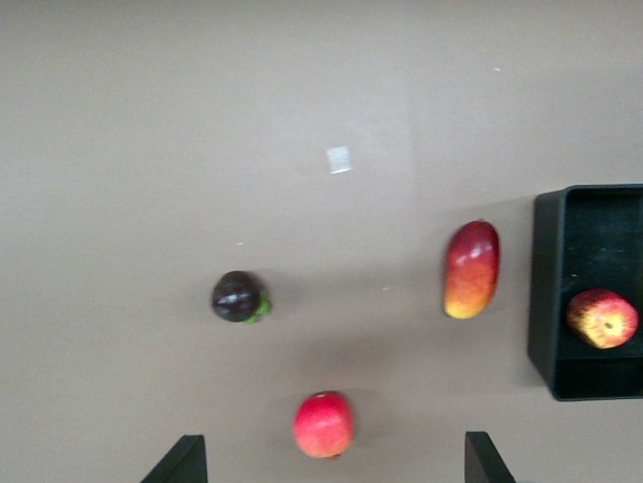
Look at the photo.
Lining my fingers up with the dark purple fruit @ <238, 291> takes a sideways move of 5in to the left.
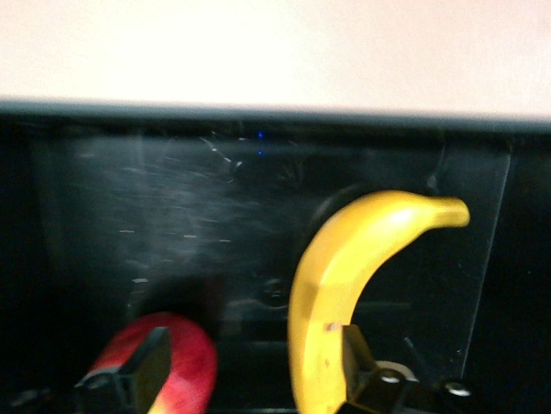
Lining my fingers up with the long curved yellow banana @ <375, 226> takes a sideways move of 3in to the right.
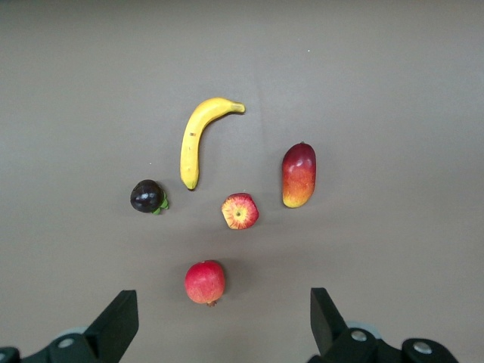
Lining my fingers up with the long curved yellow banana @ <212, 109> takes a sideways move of 2in to the left.
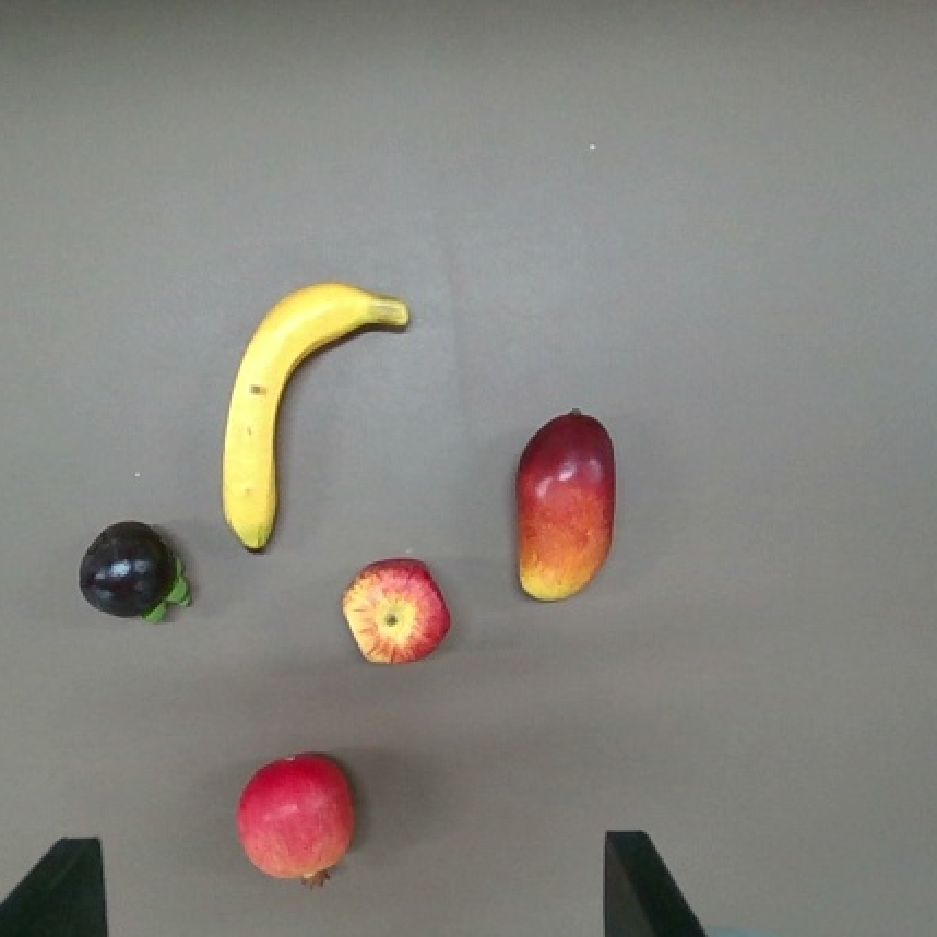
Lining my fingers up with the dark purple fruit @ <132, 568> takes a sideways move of 7in to the left.
